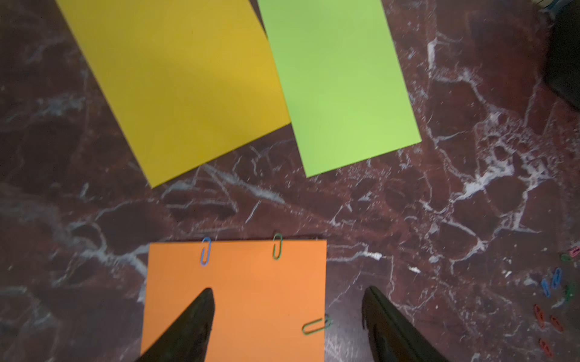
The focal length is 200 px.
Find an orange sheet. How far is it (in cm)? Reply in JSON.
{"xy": [269, 293], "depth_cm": 17.9}
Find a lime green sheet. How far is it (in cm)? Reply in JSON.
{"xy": [331, 42], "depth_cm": 22.0}
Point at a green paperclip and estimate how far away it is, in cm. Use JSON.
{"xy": [327, 318], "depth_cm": 19.2}
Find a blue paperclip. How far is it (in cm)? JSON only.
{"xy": [206, 239], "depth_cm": 17.1}
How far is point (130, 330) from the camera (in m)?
0.153
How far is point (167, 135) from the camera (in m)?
0.171
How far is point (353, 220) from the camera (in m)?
0.208
